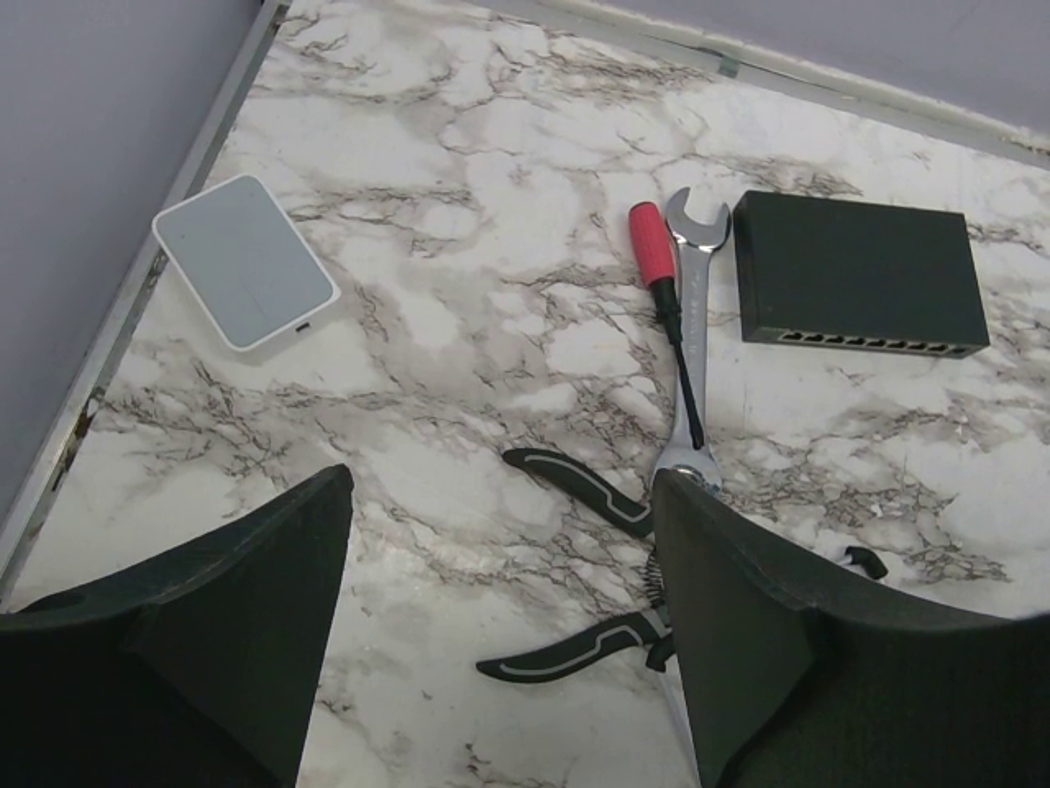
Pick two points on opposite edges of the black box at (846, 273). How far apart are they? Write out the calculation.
Real size ≈ 16.1 cm
Edges: (738, 265), (977, 284)
Apparent size = √((977 - 738)² + (284 - 265)²) = 240 px
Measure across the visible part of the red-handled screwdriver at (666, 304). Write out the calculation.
Real size ≈ 16.2 cm
Edges: (642, 204), (702, 445)
Apparent size = √((702 - 642)² + (445 - 204)²) = 248 px
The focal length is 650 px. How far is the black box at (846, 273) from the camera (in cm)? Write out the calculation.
Depth = focal length · real size / apparent size = 650 · 16.1 / 240 = 43.6 cm
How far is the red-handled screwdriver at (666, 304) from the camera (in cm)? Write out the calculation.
Depth = focal length · real size / apparent size = 650 · 16.2 / 248 = 42.5 cm
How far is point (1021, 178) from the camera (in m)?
0.490
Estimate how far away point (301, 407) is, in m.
0.368
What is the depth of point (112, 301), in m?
0.398
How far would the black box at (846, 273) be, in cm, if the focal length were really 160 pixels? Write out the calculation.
Depth = focal length · real size / apparent size = 160 · 16.1 / 240 = 10.7 cm
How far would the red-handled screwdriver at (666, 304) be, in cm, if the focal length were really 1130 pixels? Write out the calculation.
Depth = focal length · real size / apparent size = 1130 · 16.2 / 248 = 73.8 cm
